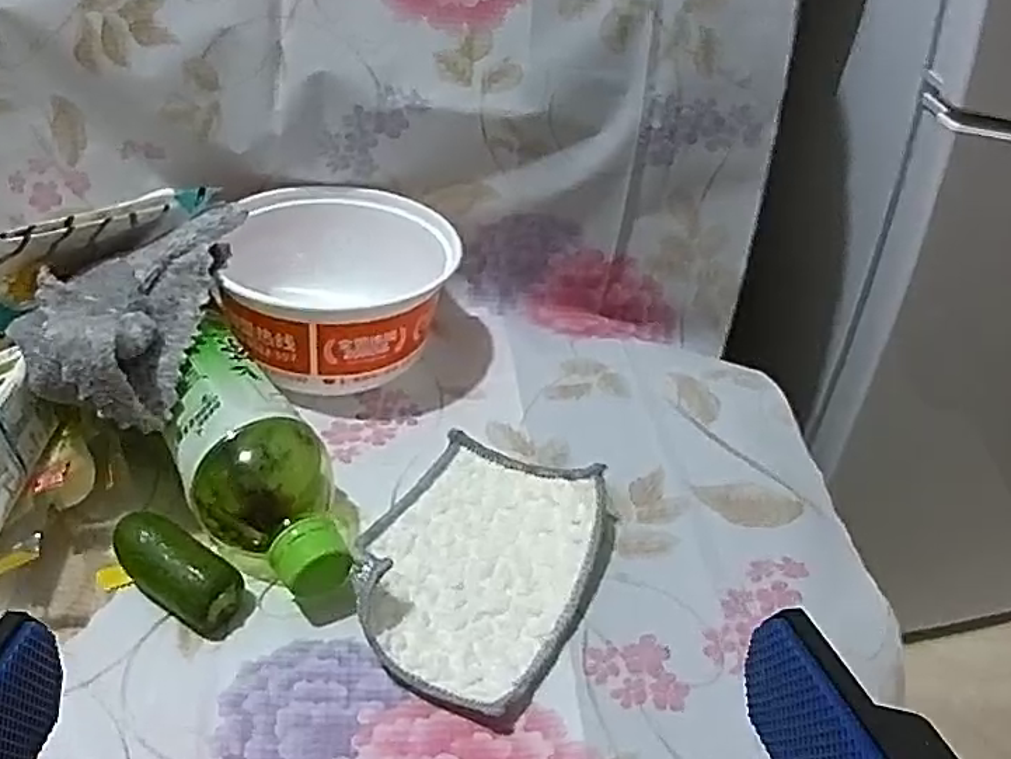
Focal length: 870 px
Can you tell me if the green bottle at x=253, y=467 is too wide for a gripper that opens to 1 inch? Yes
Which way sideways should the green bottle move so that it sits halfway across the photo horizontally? Right
